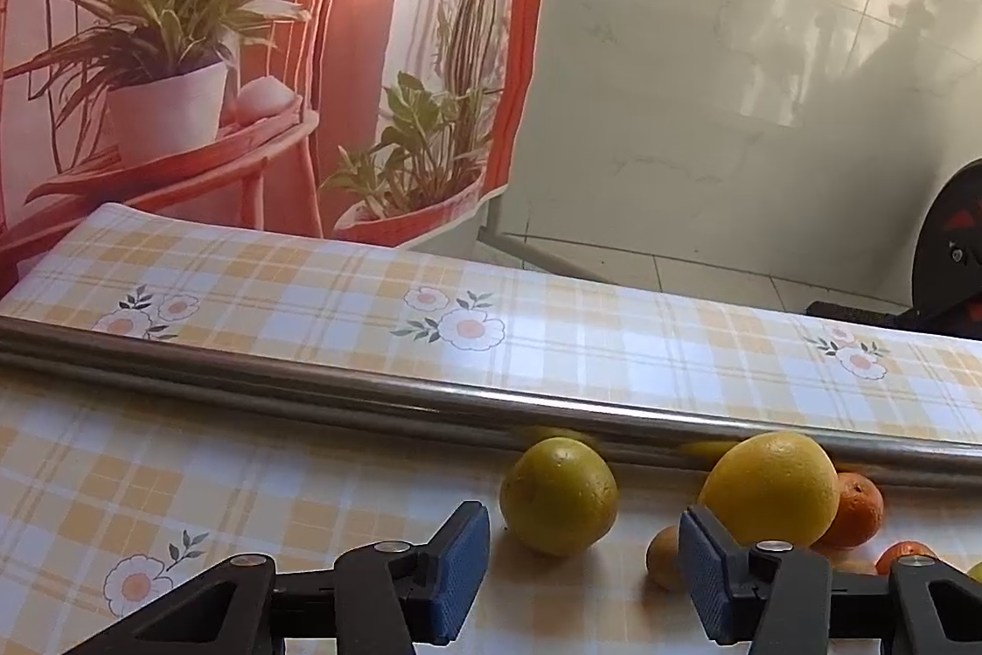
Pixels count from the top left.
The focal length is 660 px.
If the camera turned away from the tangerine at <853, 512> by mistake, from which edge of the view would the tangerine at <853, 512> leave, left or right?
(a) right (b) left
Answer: (a) right
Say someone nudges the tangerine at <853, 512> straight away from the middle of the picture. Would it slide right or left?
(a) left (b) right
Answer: (b) right
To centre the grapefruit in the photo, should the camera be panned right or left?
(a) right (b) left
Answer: (a) right
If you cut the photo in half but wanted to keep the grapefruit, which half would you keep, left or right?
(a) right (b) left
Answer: (a) right
